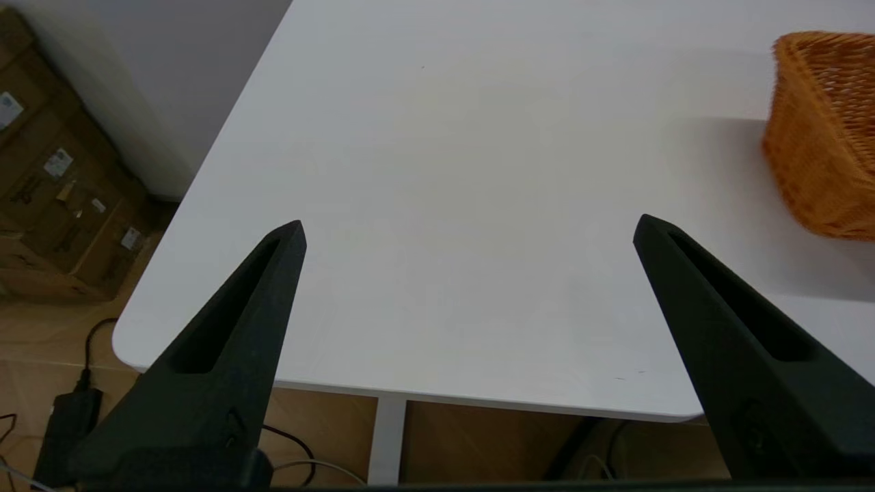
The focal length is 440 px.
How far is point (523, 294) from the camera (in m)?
0.339
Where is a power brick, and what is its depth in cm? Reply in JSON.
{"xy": [65, 416], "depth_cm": 93.0}
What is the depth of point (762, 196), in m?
0.404
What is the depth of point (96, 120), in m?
0.940
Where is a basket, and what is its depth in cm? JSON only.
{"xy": [824, 129], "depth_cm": 32.9}
